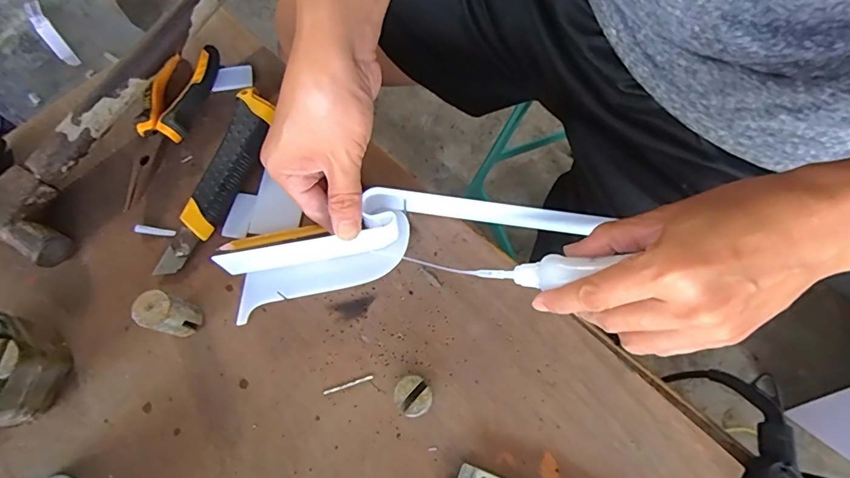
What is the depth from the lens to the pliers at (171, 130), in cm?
40.1
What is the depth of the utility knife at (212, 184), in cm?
38.5
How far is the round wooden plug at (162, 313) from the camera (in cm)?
33.2
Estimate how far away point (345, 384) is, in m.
0.340
